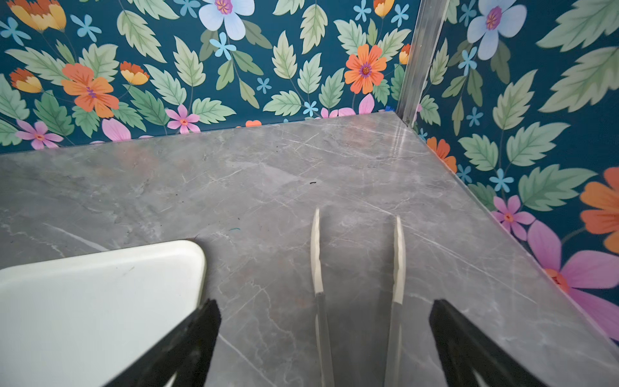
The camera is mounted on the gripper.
Query: What's the 3D distance the spot at (110, 345) to the spot at (443, 22)?
Result: approx. 23.1 in
Query: nearer the camera? the spot at (443, 22) or the spot at (105, 348)
Result: the spot at (105, 348)
Query: Range to the spot at (513, 31)?
Result: approx. 10.9 in
Query: Depth estimate for the spot at (528, 264), please.
Result: approx. 9.0 in
Query: Which is closest to the camera between the spot at (178, 357) and the spot at (110, 345)?
Result: the spot at (178, 357)
Query: For this image, determine the depth of the spot at (323, 364).
Result: approx. 6.8 in
Query: What's the 3D distance the spot at (105, 348) to the spot at (323, 364)?
Result: approx. 7.0 in
